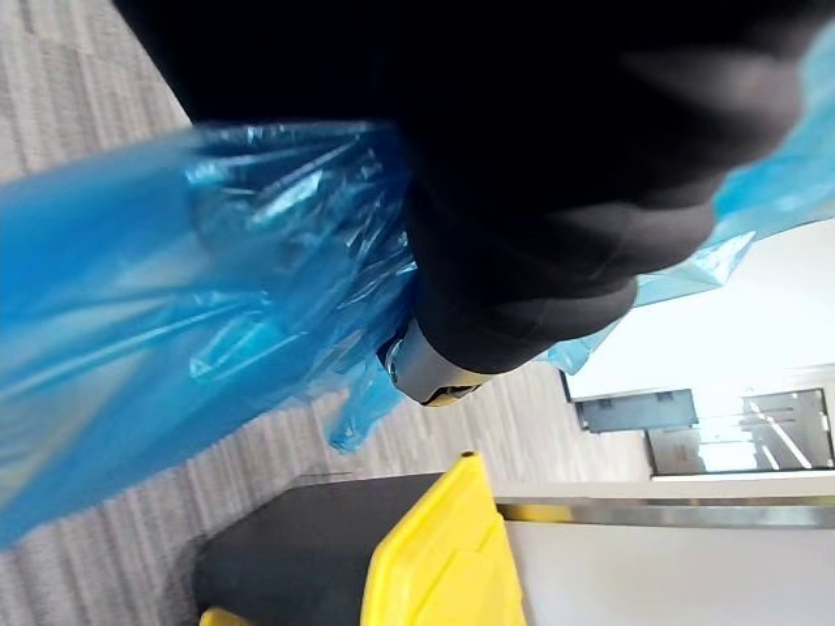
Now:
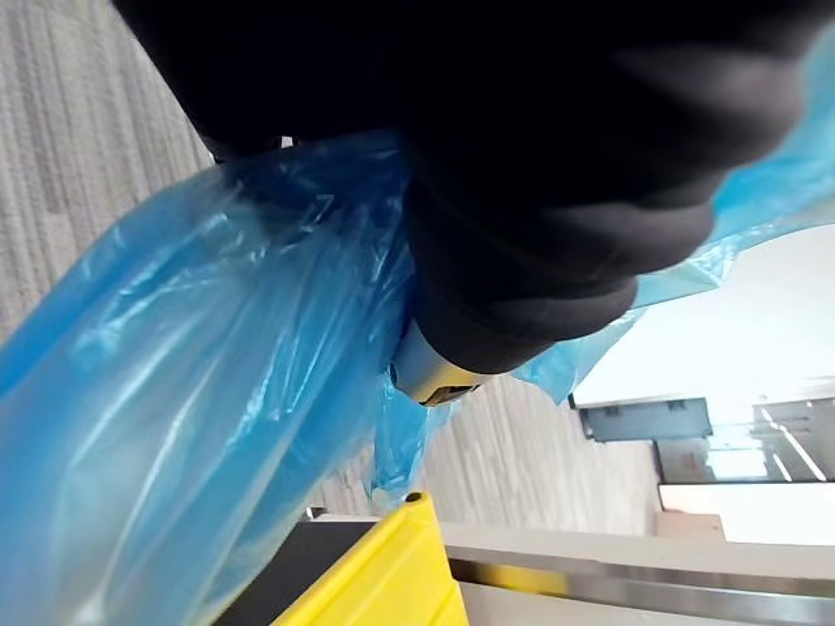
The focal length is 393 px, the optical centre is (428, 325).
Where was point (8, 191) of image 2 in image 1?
hidden
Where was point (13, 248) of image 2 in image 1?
hidden
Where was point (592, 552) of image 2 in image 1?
[600, 497]
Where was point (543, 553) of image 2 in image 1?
[564, 501]
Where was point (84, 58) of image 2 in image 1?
hidden
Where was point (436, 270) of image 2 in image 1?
on the gripper
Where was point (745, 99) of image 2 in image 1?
on the gripper
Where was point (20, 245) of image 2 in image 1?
hidden
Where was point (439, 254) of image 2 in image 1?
on the gripper
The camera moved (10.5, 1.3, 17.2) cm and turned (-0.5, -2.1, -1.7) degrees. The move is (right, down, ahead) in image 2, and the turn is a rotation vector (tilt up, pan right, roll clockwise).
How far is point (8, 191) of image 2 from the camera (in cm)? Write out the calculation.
Same point in image 1: hidden, so can't triangulate
Estimated depth ≈ 43.4 cm
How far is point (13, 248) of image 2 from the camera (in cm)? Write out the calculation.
Same point in image 1: hidden, so can't triangulate
Estimated depth ≈ 43.2 cm
